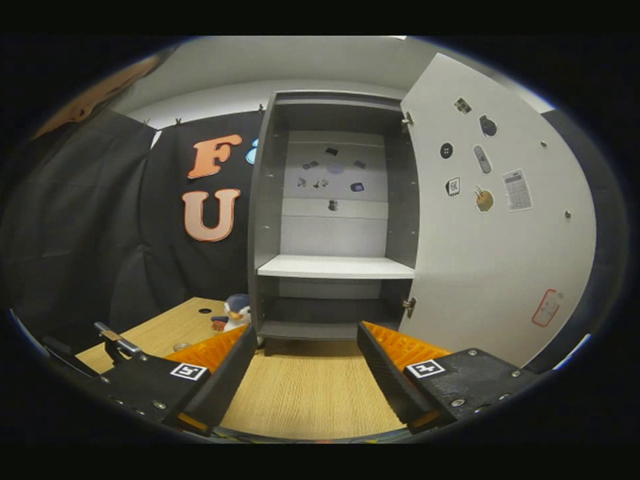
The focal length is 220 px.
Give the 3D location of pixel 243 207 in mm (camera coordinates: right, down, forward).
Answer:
(-326, -160, 862)

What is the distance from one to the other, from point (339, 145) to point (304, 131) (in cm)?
14.8

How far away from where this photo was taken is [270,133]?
449 millimetres

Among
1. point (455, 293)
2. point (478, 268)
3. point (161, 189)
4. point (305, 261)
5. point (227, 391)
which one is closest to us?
point (227, 391)

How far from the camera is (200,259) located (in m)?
0.887

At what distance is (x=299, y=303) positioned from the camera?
73.6 cm

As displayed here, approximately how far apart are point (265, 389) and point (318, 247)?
532 mm

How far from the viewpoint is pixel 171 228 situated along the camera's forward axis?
848mm

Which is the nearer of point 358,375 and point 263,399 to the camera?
point 263,399

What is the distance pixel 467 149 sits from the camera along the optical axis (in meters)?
0.249

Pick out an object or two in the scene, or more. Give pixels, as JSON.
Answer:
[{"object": "cabinet door", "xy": [497, 220]}]

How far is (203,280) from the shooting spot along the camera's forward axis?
901mm

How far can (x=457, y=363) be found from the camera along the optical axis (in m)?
0.066

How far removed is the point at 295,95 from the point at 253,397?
872mm

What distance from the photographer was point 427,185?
0.406 metres

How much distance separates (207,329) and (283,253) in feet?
1.311

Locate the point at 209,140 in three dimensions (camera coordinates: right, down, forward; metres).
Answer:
(-0.526, -0.558, 0.822)

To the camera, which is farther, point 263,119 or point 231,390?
point 263,119
